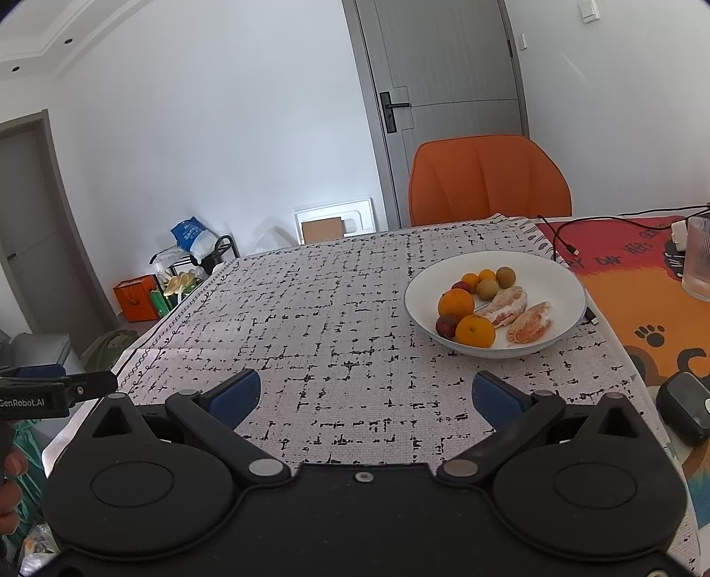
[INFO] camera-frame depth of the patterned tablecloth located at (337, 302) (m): 0.459
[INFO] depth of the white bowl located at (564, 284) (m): 0.337
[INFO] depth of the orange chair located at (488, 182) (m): 0.864
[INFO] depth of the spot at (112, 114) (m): 1.605
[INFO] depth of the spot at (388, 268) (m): 0.518
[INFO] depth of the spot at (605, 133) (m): 0.821
